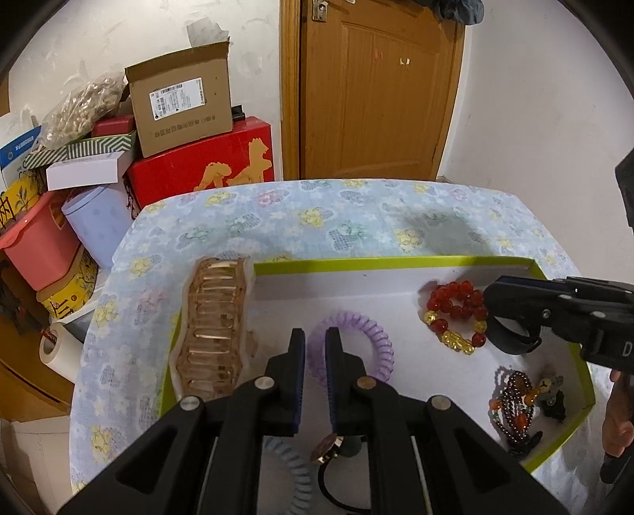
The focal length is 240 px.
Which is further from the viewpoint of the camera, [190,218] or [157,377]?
[190,218]

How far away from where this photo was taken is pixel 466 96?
856mm

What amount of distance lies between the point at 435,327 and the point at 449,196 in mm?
218

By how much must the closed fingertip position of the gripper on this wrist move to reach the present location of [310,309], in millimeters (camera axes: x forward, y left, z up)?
(28, 2, 10)

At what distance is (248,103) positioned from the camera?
2.029 feet

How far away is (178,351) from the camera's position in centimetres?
9.2

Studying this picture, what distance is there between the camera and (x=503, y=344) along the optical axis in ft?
0.43

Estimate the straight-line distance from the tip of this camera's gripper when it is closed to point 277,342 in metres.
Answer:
0.03

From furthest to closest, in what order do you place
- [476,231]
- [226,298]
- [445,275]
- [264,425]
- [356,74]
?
[356,74] > [476,231] > [445,275] > [226,298] > [264,425]

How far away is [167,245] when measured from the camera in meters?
0.20

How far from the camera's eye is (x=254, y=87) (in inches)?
23.02

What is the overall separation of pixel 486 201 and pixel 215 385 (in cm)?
39.0

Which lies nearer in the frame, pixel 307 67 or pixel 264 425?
pixel 264 425

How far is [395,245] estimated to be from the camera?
207mm

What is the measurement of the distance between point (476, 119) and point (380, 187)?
47.33 inches

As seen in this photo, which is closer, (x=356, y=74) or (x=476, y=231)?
(x=476, y=231)

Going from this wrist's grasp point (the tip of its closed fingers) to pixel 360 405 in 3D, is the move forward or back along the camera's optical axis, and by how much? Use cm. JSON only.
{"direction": "back", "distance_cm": 5.8}

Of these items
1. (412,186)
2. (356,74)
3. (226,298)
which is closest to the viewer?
(226,298)

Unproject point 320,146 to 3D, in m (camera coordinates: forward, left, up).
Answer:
(0.810, -0.026, 0.460)

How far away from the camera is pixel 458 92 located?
84.5 centimetres

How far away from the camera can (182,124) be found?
0.45 metres

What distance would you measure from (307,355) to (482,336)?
113 millimetres

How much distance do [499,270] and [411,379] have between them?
121 millimetres

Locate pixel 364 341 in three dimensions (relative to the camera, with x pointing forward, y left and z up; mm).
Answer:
(144, -32, -43)

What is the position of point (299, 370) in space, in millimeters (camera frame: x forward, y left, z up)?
(88, 5, -38)

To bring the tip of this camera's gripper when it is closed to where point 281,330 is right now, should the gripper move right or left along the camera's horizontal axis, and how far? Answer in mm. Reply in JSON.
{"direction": "left", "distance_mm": 20}

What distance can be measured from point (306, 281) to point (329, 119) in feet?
2.64
